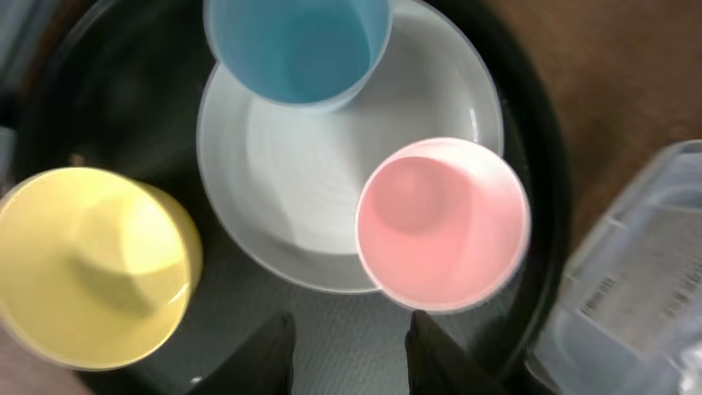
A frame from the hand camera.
**How far from the camera would you say the point at [58, 379] is? Measure in cm. Roughly is fine. Don't use digits.**
twenty-seven centimetres

**How far from the camera would you say the point at [304, 294] is? Measure in cm. Roughly is fine. Don't use digits.**
twenty-five centimetres

**How far from the camera would you say the point at [404, 78] is? Measure in cm. Roughly is fine. Don't use digits.**
twenty-three centimetres

**How far from the camera would you say the point at [501, 45] is? Measure in cm. Roughly is fine. Don't use digits.**
twenty-one centimetres

**How far from the camera would you say the point at [57, 277] is? Measure in cm. Roughly is fine. Don't use digits.**
twenty-three centimetres

